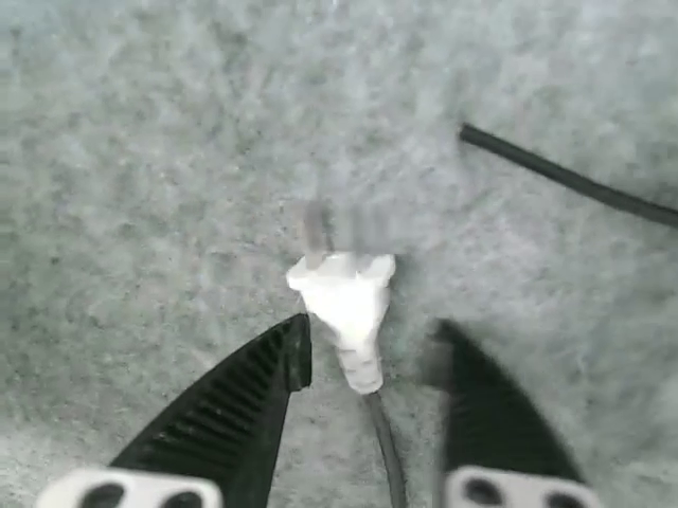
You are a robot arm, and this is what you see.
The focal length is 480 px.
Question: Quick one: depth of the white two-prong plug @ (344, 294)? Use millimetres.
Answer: Approximately 122 mm.

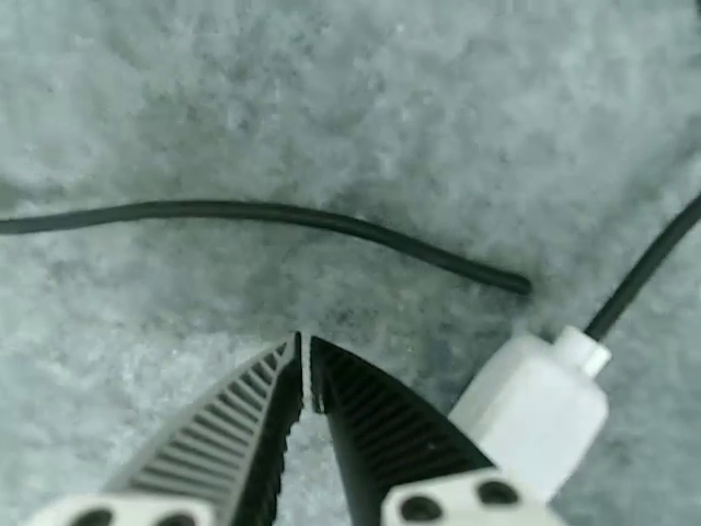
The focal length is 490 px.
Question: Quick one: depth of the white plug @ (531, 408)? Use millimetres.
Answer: Approximately 115 mm.

